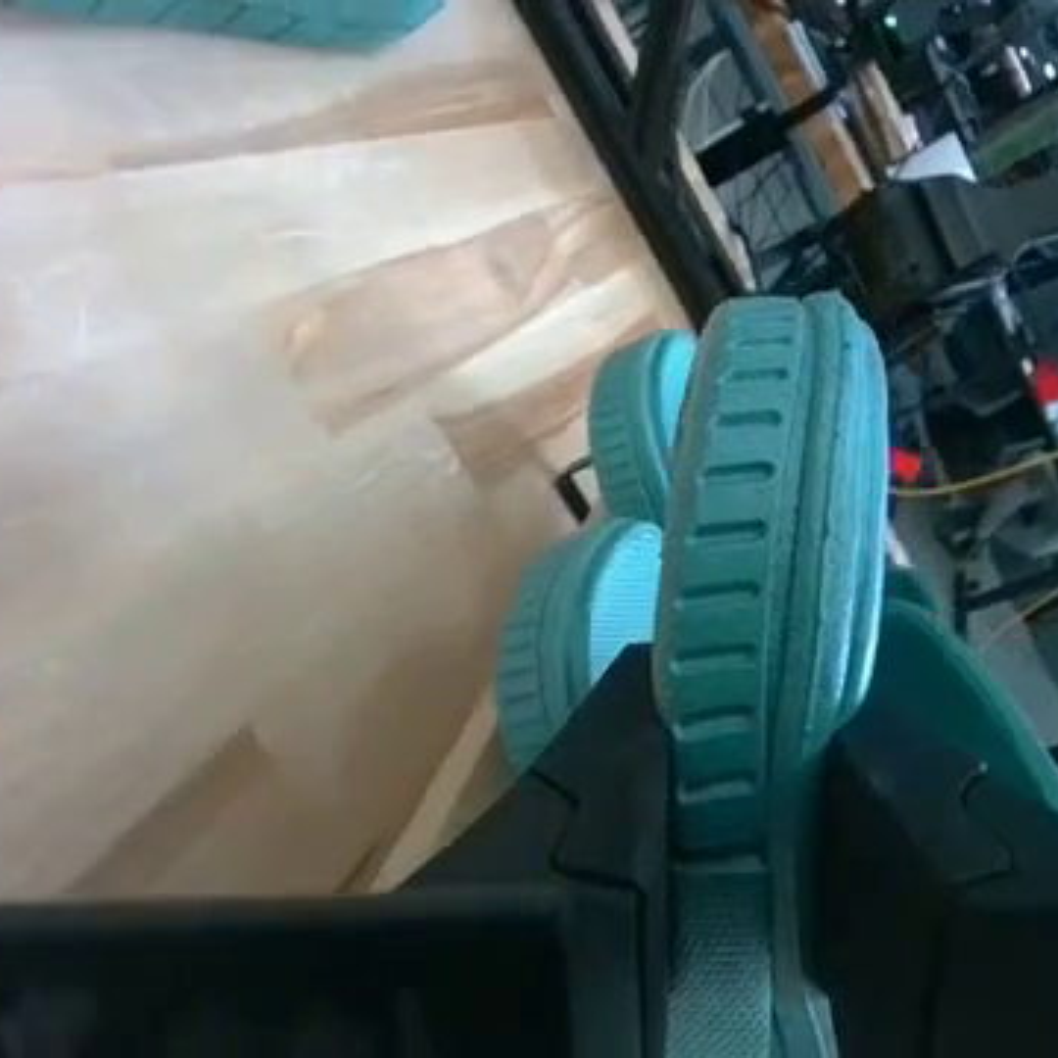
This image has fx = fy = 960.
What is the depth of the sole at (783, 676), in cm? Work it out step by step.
Physical size ≈ 2.0 cm
Opposite edges: (655, 666), (868, 684)
Apparent size = √((868 - 655)² + (684 - 666)²) = 214 px
Depth = focal length × physical size / apparent size = 960 × 2.0 / 214 = 9.0 cm
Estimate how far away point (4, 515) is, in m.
0.190
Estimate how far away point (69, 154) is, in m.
0.236
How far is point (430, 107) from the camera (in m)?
0.404
